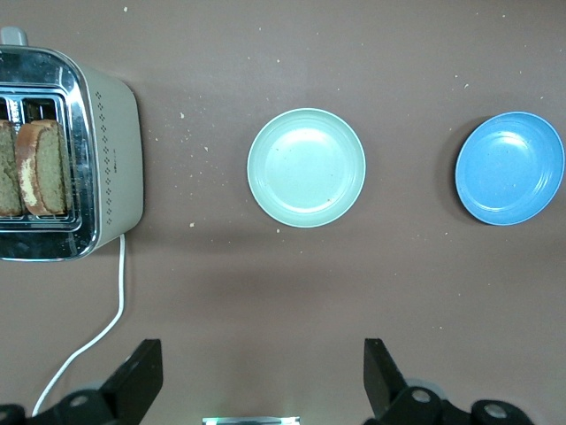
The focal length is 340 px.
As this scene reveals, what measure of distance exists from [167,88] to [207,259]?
0.972 feet

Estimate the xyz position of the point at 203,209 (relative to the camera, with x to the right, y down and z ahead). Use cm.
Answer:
(-14.3, -1.2, 59.8)

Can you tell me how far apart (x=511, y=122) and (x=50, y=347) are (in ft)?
3.034

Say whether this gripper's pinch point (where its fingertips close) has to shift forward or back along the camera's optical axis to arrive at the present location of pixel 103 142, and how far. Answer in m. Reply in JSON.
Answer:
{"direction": "forward", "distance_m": 0.260}

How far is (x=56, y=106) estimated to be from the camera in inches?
15.14

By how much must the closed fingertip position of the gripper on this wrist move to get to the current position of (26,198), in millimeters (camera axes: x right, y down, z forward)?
(-267, -81, 198)

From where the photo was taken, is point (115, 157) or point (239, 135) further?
point (239, 135)

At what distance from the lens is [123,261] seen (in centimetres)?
60.4

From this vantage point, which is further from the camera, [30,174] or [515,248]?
[515,248]

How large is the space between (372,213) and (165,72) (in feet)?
1.391

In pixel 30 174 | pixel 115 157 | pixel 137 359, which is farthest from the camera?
pixel 115 157

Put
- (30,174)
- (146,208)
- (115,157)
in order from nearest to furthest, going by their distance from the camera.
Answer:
(30,174) → (115,157) → (146,208)

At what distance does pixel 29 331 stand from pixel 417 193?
75.1 centimetres

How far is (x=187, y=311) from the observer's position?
24.93 inches

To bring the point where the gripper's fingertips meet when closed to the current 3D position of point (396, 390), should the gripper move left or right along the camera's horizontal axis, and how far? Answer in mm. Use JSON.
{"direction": "right", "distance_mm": 47}

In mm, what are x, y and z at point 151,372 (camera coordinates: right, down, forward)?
(-55, 64, 139)

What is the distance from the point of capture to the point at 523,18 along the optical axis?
0.568 meters

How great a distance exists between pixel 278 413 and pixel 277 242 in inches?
14.09

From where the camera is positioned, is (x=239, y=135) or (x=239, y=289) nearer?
(x=239, y=135)

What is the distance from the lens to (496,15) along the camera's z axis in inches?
22.25

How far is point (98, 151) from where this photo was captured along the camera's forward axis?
1.354 feet

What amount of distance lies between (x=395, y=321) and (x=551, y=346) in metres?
0.337

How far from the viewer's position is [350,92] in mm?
575

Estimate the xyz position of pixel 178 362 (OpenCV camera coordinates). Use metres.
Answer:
(-0.206, 0.280, 0.652)

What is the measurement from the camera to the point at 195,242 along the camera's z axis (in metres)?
0.608

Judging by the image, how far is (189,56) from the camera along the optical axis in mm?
548

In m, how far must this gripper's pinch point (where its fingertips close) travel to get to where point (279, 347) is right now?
0.530
